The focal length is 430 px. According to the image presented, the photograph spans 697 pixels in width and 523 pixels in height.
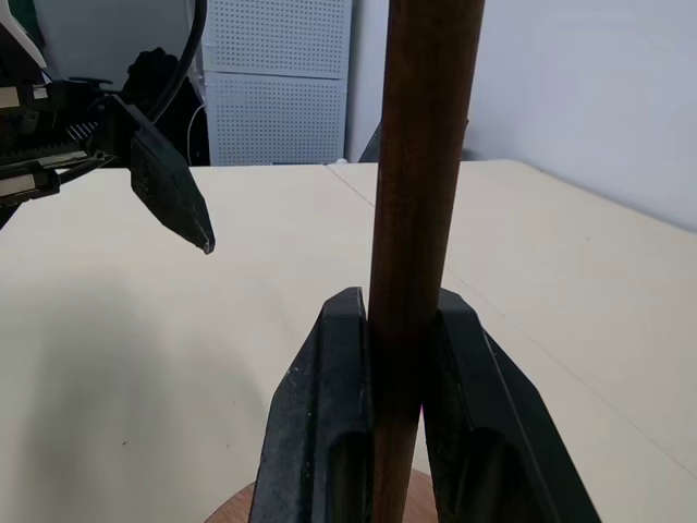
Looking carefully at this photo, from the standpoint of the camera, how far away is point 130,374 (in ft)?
0.741

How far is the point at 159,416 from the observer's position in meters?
0.203

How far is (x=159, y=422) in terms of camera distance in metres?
0.199

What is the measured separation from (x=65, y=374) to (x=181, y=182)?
153mm

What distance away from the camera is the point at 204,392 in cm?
21.9

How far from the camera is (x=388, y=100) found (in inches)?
2.52

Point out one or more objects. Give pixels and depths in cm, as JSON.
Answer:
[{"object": "pole", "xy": [419, 163], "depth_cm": 6.4}]

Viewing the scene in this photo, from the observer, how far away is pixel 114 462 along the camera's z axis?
0.589 feet

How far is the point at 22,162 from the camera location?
0.139m

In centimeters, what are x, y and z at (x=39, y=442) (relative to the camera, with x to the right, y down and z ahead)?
(-13.2, 7.9, 18.5)

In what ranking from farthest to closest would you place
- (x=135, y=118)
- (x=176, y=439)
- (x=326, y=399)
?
(x=176, y=439) > (x=135, y=118) > (x=326, y=399)

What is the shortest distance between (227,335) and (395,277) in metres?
0.211

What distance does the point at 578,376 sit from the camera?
25.9 centimetres

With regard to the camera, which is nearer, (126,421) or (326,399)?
(326,399)

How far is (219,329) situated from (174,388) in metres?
0.053

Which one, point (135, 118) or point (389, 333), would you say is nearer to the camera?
point (389, 333)

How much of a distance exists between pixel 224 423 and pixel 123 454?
0.044m

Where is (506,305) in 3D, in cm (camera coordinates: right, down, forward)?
(12.6, 3.4, 32.8)
